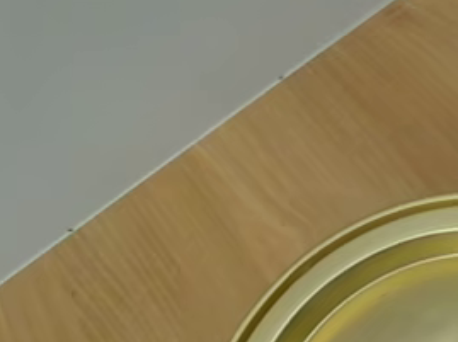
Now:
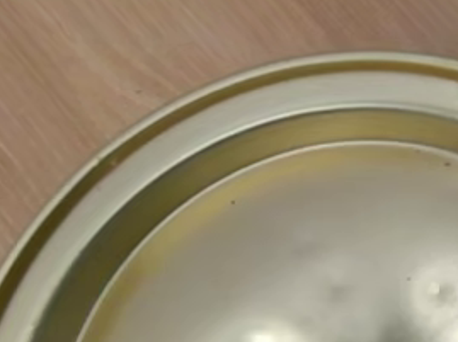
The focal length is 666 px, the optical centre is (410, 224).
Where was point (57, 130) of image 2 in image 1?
[220, 251]
